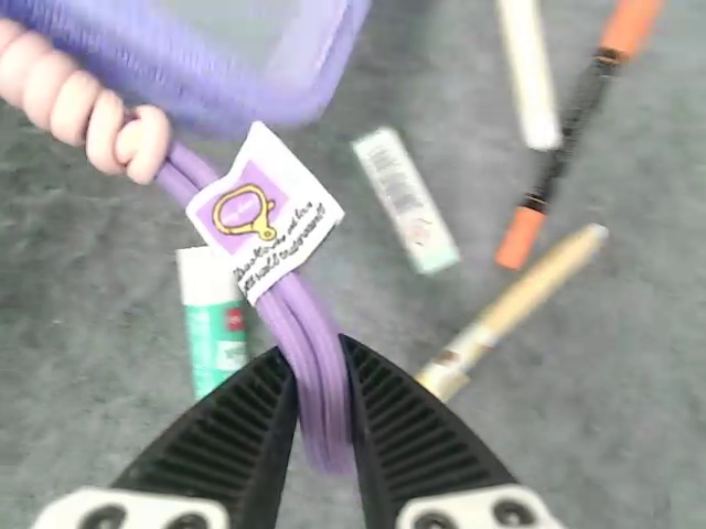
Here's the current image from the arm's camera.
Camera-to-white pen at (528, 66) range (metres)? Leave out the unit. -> 0.205
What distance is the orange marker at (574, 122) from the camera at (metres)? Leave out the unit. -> 0.217
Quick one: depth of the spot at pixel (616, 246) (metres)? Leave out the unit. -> 0.224
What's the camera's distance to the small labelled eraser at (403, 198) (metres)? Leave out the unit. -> 0.191
